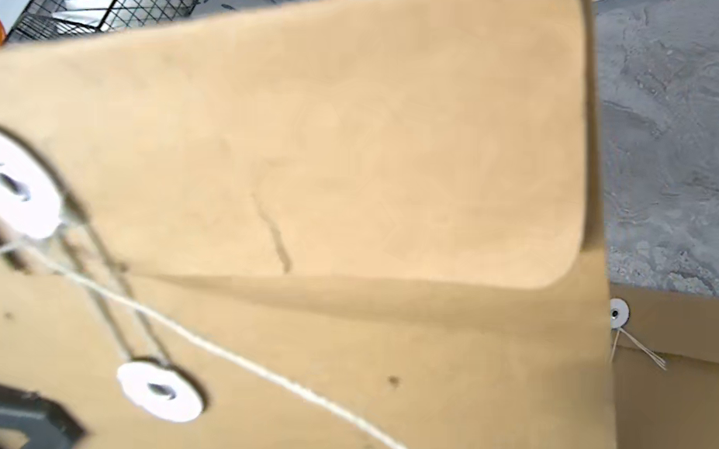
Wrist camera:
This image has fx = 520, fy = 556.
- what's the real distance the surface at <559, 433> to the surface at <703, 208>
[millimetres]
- 366 millimeters
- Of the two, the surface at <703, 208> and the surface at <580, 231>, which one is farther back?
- The surface at <703, 208>
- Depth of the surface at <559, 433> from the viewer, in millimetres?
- 117 millimeters
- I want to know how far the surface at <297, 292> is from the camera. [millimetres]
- 117 millimeters
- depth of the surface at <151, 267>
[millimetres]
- 129 millimeters
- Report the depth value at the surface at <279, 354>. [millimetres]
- 135 millimeters
